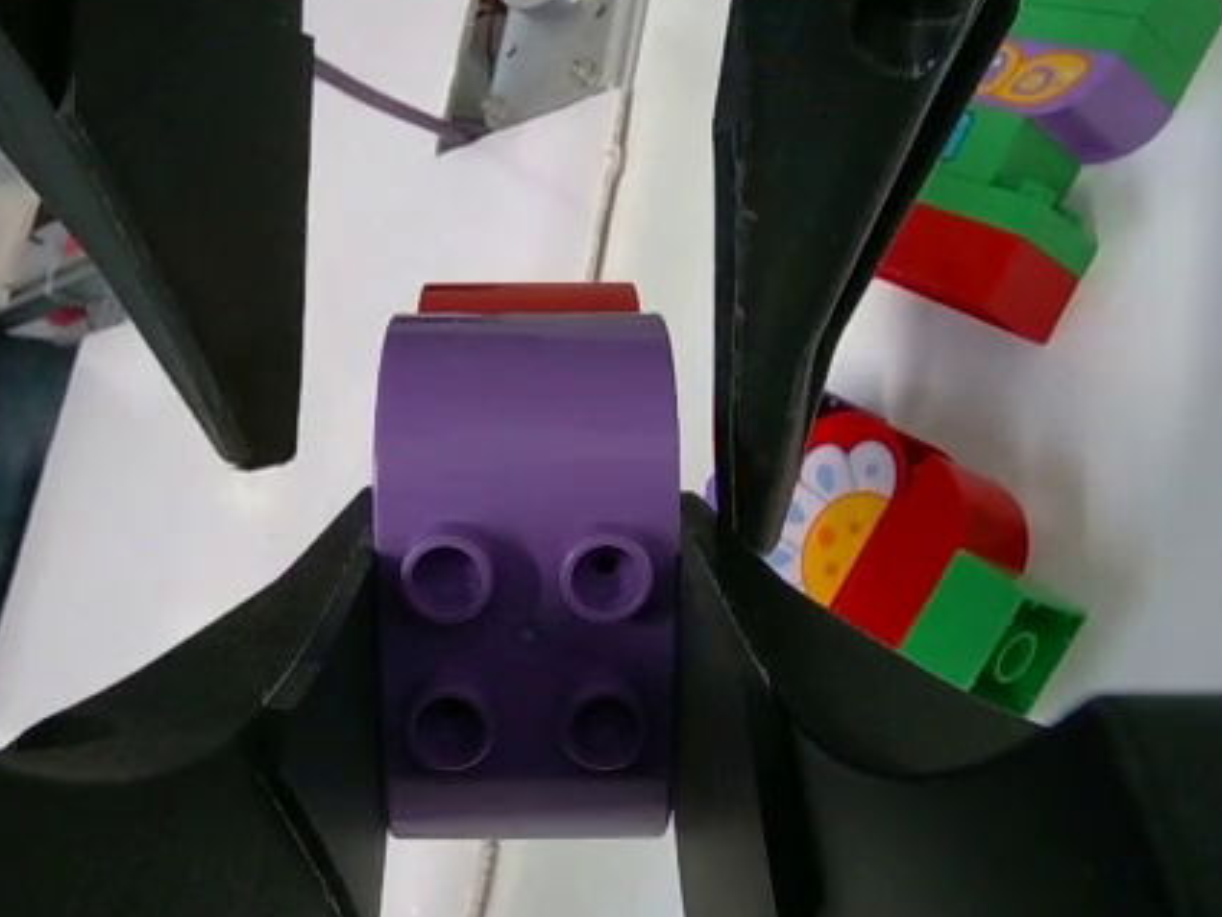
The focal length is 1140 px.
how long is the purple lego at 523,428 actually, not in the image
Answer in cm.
5.7 cm
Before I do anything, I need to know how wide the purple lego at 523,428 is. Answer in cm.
3.0 cm
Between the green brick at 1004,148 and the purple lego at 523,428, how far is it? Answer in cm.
21.1 cm
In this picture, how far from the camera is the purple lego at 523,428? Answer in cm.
11.8 cm
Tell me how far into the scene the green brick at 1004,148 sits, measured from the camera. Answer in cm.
28.2 cm
